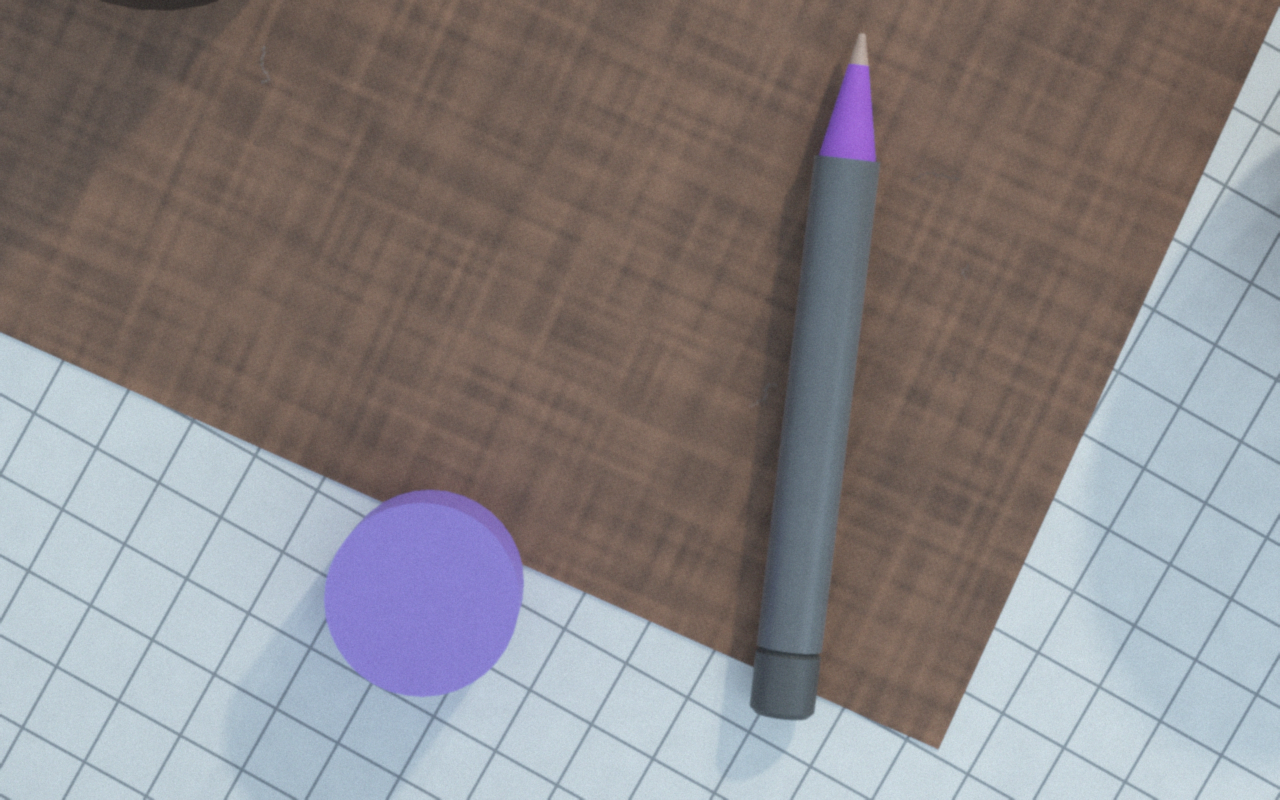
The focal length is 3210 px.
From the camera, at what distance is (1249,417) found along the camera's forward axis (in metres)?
0.527

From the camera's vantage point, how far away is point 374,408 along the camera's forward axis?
52.7 cm

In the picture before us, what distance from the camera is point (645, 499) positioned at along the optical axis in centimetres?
52.8

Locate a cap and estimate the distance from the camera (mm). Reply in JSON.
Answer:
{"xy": [424, 593], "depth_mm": 507}

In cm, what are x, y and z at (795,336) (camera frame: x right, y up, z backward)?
(2.5, 1.0, -51.9)

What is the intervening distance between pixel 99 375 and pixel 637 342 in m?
0.088

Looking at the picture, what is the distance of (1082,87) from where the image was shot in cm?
52.3

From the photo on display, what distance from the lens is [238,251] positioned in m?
0.525

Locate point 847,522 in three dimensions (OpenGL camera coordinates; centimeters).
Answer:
(3.4, -2.0, -52.8)

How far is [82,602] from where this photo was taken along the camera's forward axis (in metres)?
0.529

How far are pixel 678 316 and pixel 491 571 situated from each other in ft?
0.177

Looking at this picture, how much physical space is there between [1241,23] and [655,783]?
0.157 metres

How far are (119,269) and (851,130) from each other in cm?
12.1

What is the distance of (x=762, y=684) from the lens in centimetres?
52.1

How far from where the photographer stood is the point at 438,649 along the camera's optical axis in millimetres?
507
